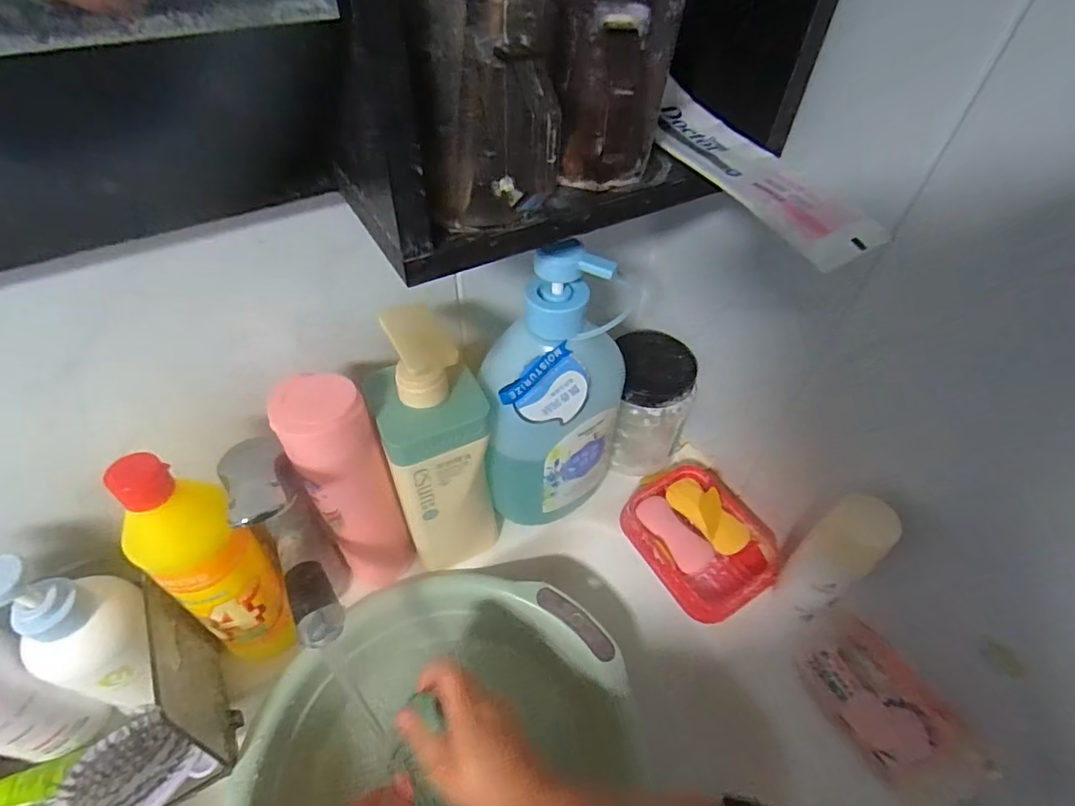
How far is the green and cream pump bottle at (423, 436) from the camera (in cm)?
43.5
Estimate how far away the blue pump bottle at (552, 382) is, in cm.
44.6
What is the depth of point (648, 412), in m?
0.517
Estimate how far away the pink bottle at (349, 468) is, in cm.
41.9
